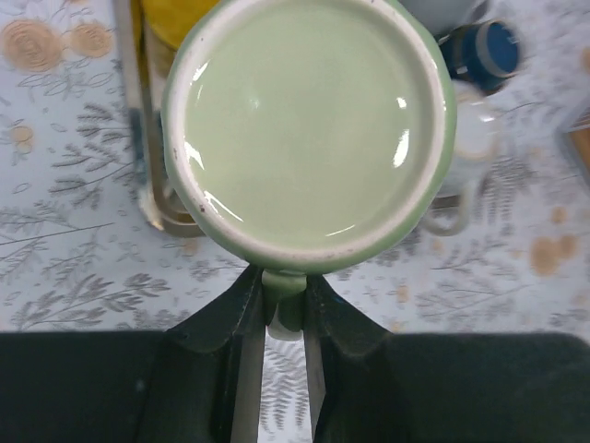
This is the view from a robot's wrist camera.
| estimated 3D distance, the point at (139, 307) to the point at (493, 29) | 36.4 cm. |
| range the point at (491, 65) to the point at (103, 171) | 32.1 cm. |
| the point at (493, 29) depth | 29.6 cm. |
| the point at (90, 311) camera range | 26.7 cm. |
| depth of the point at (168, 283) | 28.5 cm. |
